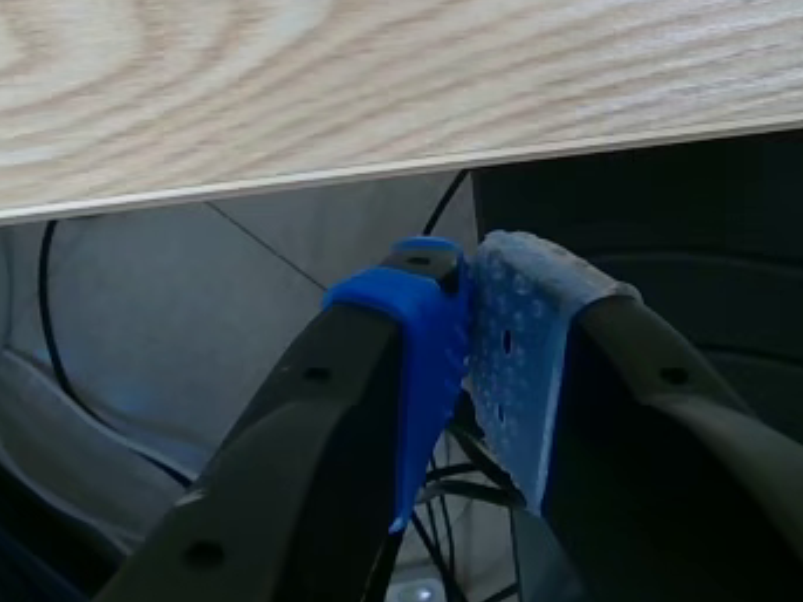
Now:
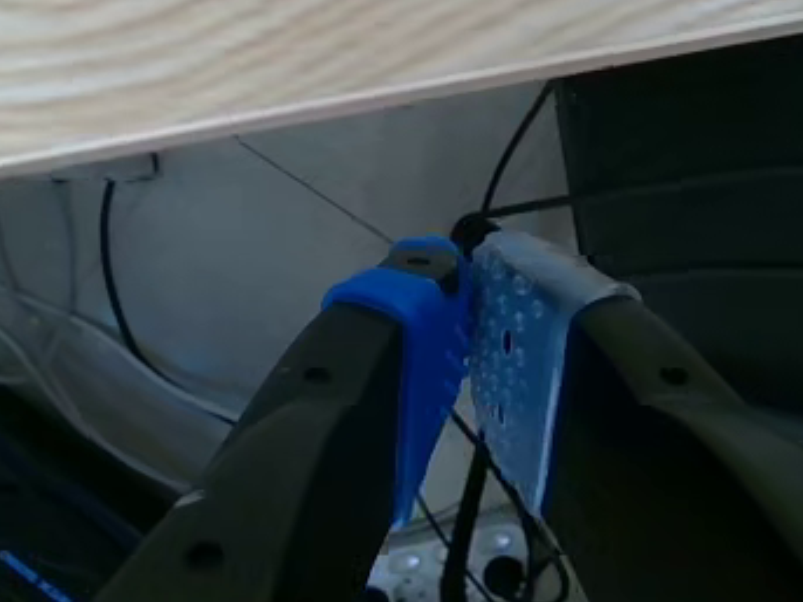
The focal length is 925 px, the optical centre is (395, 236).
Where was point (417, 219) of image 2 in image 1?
hidden
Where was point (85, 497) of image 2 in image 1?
[4, 535]
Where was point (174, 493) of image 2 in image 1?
[97, 534]
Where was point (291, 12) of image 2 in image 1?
[159, 109]
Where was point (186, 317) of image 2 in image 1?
[120, 356]
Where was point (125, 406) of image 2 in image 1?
[53, 443]
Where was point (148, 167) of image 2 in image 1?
hidden
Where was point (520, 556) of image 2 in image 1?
out of view
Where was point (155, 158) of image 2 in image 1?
hidden
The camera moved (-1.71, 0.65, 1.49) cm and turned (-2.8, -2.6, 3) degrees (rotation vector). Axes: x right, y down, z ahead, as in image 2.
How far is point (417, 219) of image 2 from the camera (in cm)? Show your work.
Match in image 1: hidden, so can't triangulate
Depth by eye ≈ 86.8 cm
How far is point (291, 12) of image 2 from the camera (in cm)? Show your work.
Match in image 1: (159, 109)
Lens distortion: small
Without the rotation = (159, 109) rotated by (2.8, 2.6, -3) degrees = (194, 76)
Shift in x = 194 - 291 = -97 px
Pixels from centre = 194 - 395 = -201 px
Depth = (focal length * move right - pixels from centre * move ahead) / shift = (925 * (-1.71) - (-201) * 1.49) / (-97) = (-1581.75 - (-299.49)) / (-97) = -1282.26 / (-97) = 13.2 cm
